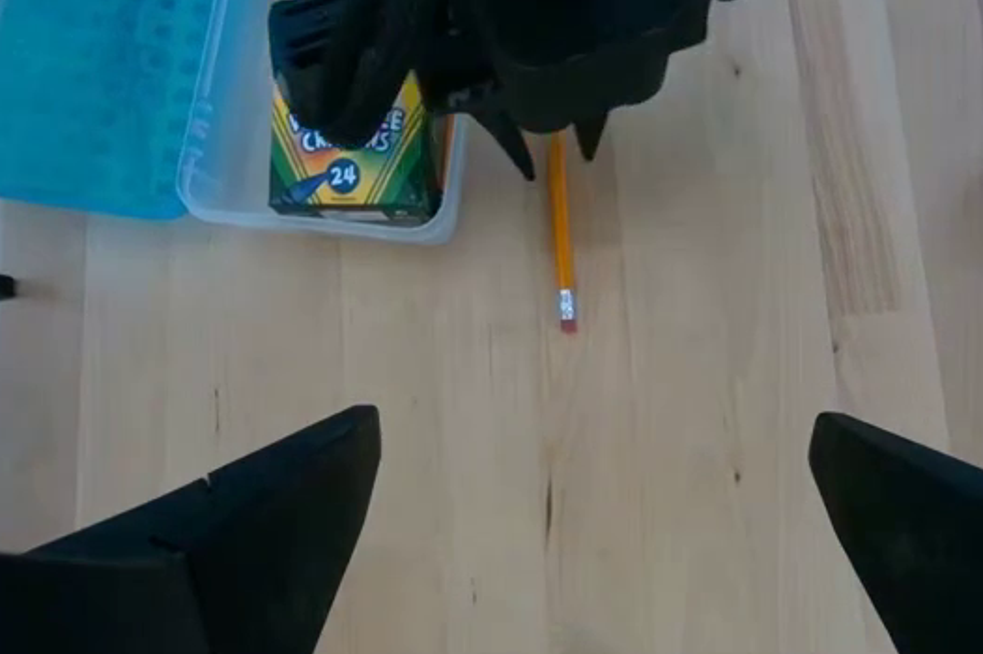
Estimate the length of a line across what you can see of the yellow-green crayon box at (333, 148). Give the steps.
True span ≈ 7.6 cm
Endpoints: (274, 146), (442, 152)
Span in the image = √((442 − 274)² + (152 − 146)²) = 168 px
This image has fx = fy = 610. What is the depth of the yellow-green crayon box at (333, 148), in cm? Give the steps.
Depth = focal length × true span / span in the image = 610 × 7.6 / 168 = 27.6 cm
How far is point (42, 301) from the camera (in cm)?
31.6
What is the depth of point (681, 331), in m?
0.285
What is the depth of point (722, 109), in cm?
29.9
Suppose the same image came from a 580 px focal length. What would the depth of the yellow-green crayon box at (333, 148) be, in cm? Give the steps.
Depth = focal length × true span / span in the image = 580 × 7.6 / 168 = 26.2 cm
